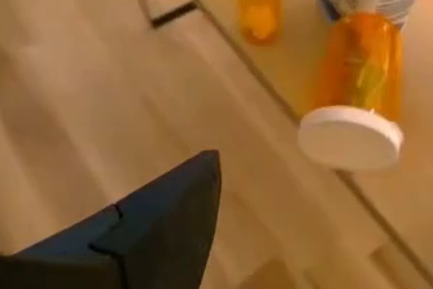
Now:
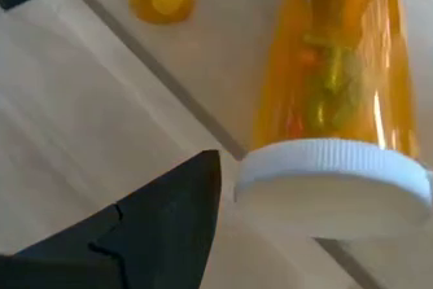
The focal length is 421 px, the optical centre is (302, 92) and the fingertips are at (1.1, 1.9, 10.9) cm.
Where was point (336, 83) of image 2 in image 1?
[361, 85]
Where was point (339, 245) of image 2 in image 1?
[349, 175]
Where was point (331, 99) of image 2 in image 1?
[358, 92]
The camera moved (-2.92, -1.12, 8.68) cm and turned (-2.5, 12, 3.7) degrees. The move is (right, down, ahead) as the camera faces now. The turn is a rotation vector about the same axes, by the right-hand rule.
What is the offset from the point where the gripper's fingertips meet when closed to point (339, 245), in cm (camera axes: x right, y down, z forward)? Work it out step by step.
In image 1: (349, 175)
Lens distortion: small
With the camera's turn undone = (349, 175) rotated by (2.5, -12, -3.7) degrees = (265, 156)
Parallax in y = 156 - 245 = -89 px
Pixels from centre = 156 - 92 = 64 px
Depth = (focal length * move down - pixels from centre * move ahead) / parallax = (421 * (-1.12) - 64 * 8.68) / (-89) = (-471.52 - 555.52) / (-89) = -1027.04 / (-89) = 11.5 cm
Right of the camera = (x - centre x) * depth / focal length = (339 - 302) * 11.5 / 421 = 1.0 cm
Down from the camera = (y - centre y) * depth / focal length = (245 - 92) * 11.5 / 421 = 4.2 cm
Offset = (right, down, depth) - fingertips = (1.0, 4.2, 11.5) - (1.1, 1.9, 10.9) = (-0.1, 2.3, 0.6) cm
Between the fingers? no
